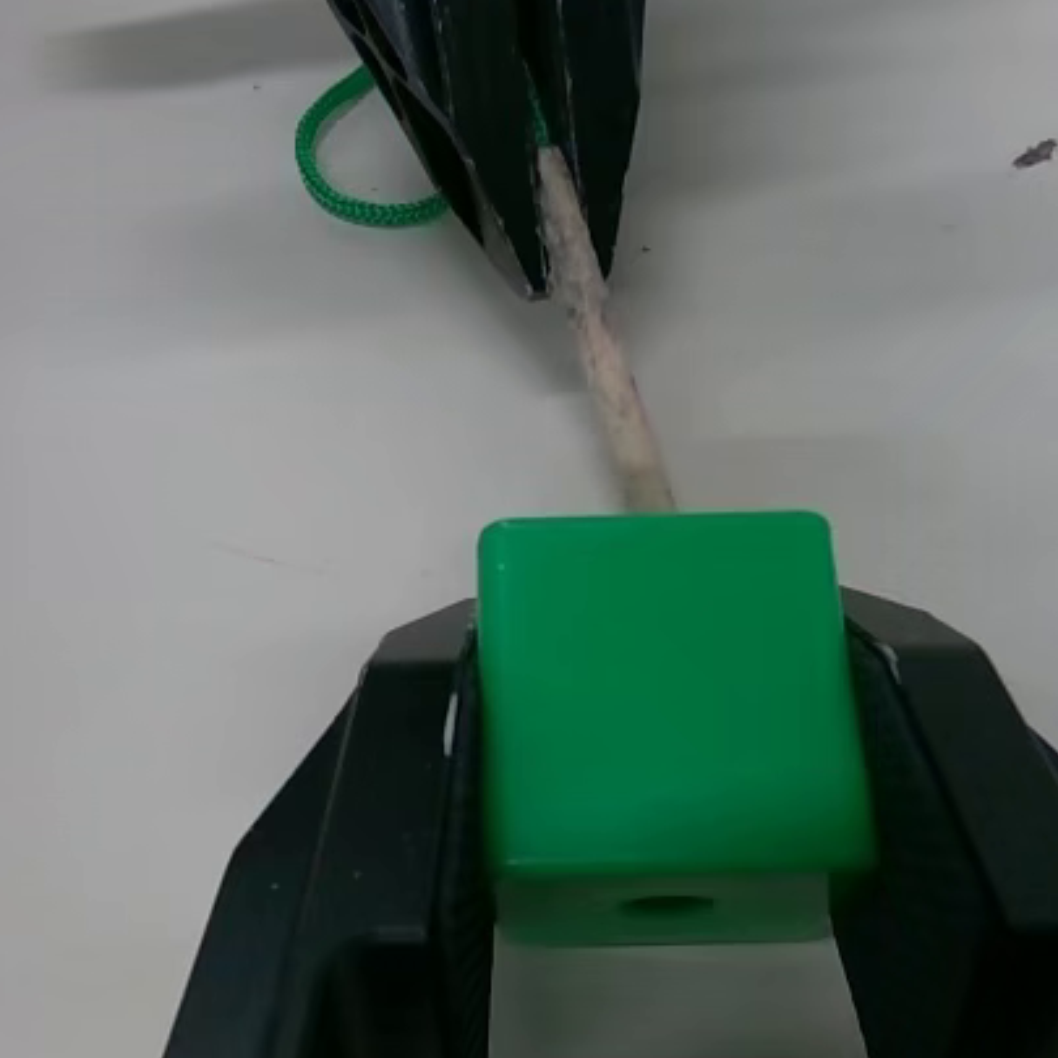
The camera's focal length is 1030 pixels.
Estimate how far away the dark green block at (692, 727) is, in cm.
7.5
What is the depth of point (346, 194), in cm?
13.2
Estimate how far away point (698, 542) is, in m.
0.077
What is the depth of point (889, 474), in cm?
10.7
